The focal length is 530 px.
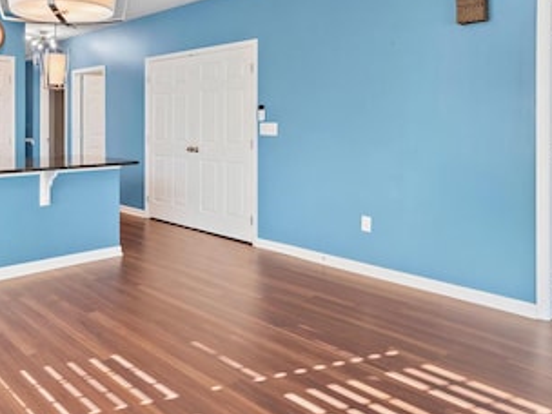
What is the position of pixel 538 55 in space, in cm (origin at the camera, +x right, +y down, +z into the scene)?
(158, -95, 348)

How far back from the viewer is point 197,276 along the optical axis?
4294 millimetres

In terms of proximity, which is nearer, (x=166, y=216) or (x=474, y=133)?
(x=474, y=133)

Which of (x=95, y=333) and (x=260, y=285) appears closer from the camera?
(x=95, y=333)

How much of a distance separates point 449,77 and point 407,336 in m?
1.77

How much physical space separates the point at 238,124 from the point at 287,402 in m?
3.29

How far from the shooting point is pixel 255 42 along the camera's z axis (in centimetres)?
503

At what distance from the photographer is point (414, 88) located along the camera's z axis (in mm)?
4048

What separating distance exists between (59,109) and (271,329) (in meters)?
7.73

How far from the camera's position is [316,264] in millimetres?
4798

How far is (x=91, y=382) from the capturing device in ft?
8.42

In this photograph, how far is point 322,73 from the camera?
4.57 meters

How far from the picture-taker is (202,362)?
2.87 metres

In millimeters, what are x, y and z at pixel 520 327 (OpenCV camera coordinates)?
(1393, 670, 3593)

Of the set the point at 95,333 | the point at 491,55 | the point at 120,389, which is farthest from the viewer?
the point at 491,55

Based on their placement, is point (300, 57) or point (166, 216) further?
point (166, 216)

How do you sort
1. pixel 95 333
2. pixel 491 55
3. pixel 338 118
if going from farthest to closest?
pixel 338 118 > pixel 491 55 > pixel 95 333

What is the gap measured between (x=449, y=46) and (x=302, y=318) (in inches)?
83.0

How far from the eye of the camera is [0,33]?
18.8ft

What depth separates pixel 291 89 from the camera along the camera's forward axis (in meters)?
4.81

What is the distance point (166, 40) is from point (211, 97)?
1.04 m

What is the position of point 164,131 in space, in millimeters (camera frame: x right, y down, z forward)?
(-1335, -899, 6174)

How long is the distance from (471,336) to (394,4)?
233cm
